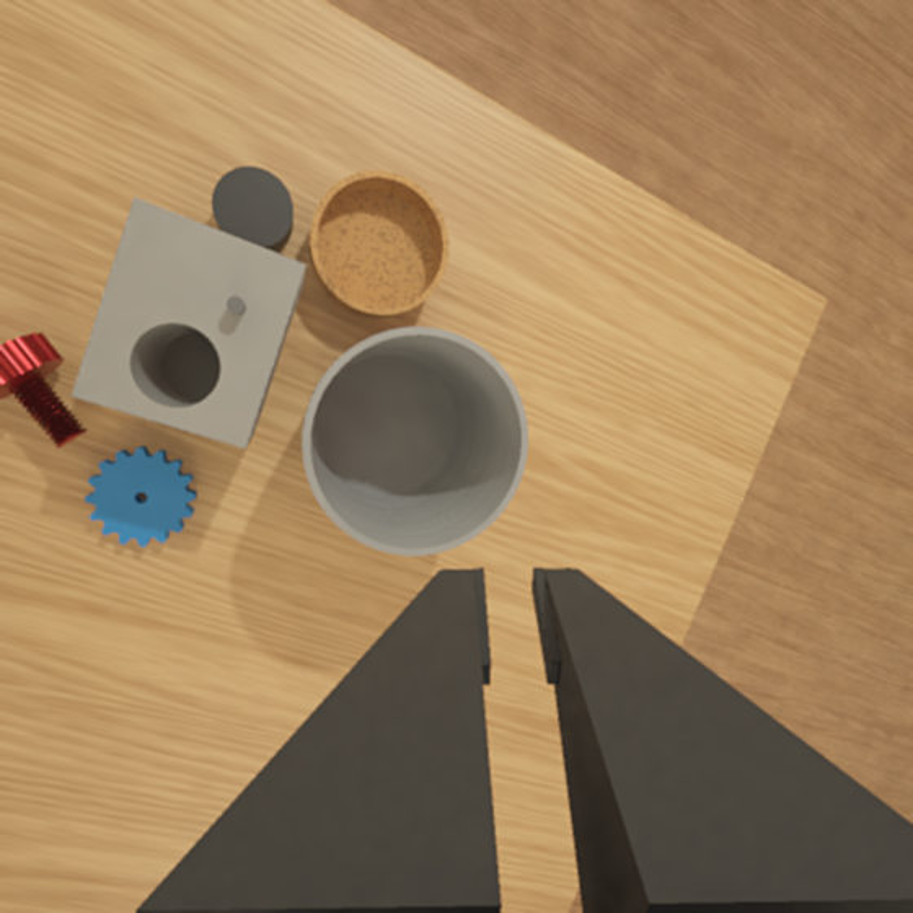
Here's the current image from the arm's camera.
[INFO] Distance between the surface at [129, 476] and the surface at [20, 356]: 0.072 meters
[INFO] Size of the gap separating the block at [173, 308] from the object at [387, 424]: 0.019 meters
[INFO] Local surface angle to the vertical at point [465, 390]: 5 degrees
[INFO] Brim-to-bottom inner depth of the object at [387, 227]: 0.021 meters
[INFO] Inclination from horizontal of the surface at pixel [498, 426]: 87 degrees
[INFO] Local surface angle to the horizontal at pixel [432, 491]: 84 degrees
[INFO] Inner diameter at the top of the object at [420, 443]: 0.091 meters
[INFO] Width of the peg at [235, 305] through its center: 0.007 meters
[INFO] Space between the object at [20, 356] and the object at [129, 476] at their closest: 0.015 meters
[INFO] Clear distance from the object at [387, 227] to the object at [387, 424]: 0.014 meters
